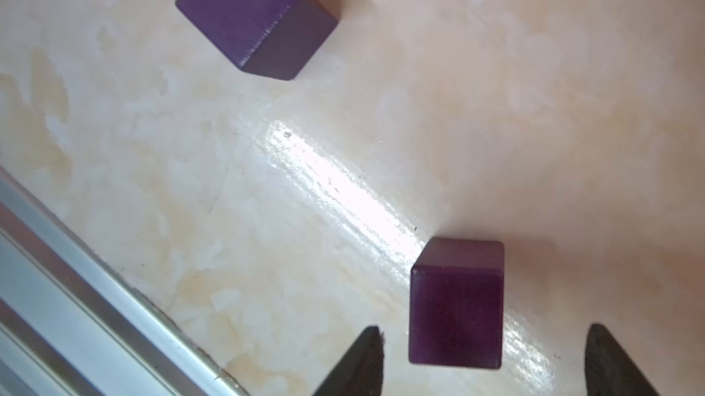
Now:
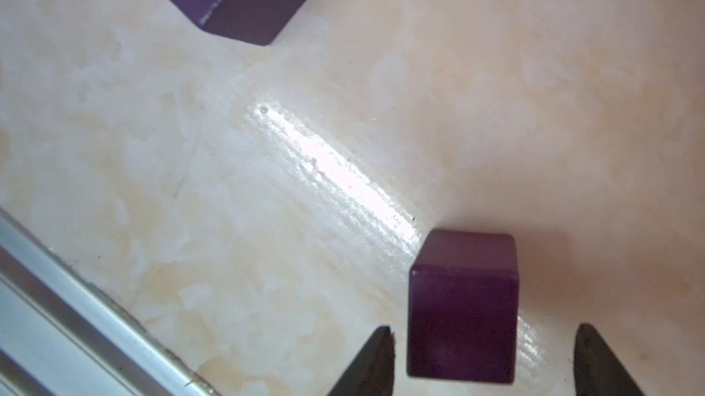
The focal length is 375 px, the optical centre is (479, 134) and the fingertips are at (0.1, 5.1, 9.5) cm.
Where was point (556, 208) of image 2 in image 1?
[540, 217]
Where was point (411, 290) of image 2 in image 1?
[412, 287]
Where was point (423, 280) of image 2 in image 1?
[422, 278]
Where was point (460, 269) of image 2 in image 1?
[454, 268]
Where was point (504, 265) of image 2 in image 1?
[493, 264]
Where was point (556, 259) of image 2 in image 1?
[541, 262]
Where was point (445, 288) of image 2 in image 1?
[441, 285]
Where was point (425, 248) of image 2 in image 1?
[424, 252]
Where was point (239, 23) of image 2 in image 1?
[269, 63]
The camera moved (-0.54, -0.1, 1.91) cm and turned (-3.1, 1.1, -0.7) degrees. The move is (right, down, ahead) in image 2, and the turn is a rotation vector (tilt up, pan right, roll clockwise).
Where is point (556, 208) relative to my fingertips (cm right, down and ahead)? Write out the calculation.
Match in image 1: (540, 217)
Lens distortion: small
Corrected for the turn = (540, 217) rotated by (3.1, -1.1, 0.7) degrees = (531, 196)
Disparity in x = 531 - 556 = -25 px
Pixels from centre = 531 - 479 = 52 px
Depth = (focal length * move right - pixels from centre * move ahead) / disparity = (375 * (-0.54) - 52 * 1.91) / (-25) = (-202.5 - 99.32) / (-25) = -301.82 / (-25) = 12.1 cm
Right of the camera ~ 2.5 cm
Down from the camera ~ 2.2 cm
From the fingertips = (right, down, depth) - fingertips = (2.5, 2.2, 12.1) - (0.1, 5.1, 9.5) = (2.4, -2.9, 2.6) cm
Would closing now pinch that exact spot? no
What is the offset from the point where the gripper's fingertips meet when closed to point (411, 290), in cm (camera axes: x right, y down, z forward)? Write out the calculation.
Match in image 1: (412, 287)
Lens distortion: small
Corrected for the turn = (412, 287) rotated by (3.1, -1.1, 0.7) degrees = (404, 263)
Disparity in y = 263 - 290 = -27 px
Pixels from centre = 263 - 134 = 129 px
Depth = (focal length * move down - pixels from centre * move ahead) / disparity = (375 * (-0.1) - 129 * 1.91) / (-27) = (-37.5 - 246.39) / (-27) = -283.89 / (-27) = 10.5 cm
Right of the camera ~ -1.9 cm
Down from the camera ~ 4.1 cm
From the fingertips = (right, down, depth) - fingertips = (-1.9, 4.1, 10.5) - (0.1, 5.1, 9.5) = (-2.0, -1.0, 1.0) cm
Would closing now pinch that exact spot? maybe
